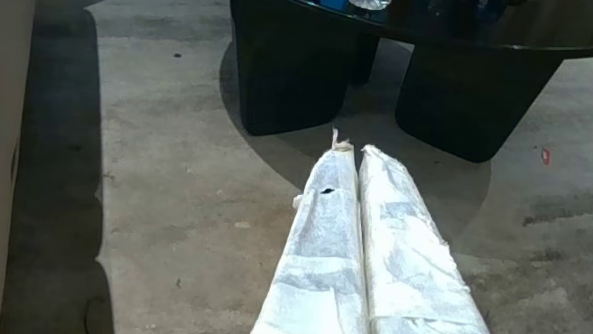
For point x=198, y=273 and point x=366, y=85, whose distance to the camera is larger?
Point x=366, y=85
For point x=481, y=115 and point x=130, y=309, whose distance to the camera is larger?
Point x=481, y=115
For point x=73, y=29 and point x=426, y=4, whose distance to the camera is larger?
Point x=73, y=29
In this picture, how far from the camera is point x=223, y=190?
1133 millimetres
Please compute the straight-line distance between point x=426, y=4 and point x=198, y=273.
554 millimetres
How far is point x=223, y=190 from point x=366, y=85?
539 millimetres
